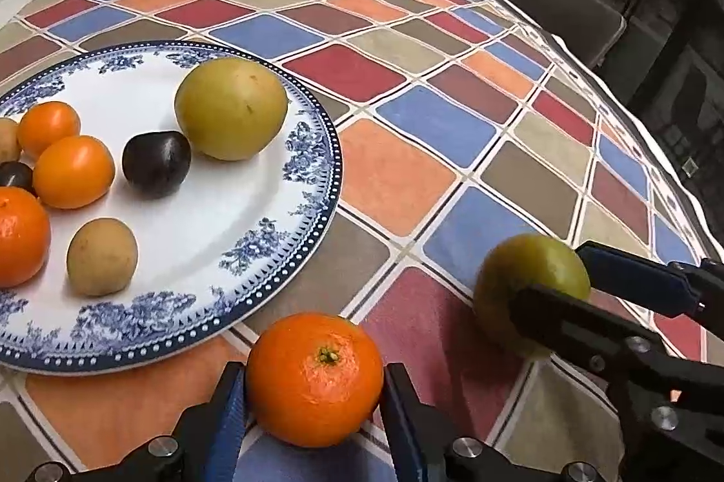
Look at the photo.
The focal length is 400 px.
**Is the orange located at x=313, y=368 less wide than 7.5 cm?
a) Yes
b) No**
a

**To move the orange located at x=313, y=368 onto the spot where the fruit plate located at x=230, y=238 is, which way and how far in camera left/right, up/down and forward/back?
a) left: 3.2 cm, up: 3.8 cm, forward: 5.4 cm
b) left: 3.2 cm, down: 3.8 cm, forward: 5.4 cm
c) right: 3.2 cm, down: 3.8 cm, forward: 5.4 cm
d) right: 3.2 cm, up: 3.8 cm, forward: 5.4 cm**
a

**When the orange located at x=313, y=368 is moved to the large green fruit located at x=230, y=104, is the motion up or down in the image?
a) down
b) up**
b

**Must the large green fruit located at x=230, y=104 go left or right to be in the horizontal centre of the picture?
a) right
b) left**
a

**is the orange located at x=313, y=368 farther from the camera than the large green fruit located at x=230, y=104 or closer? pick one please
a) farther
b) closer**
b

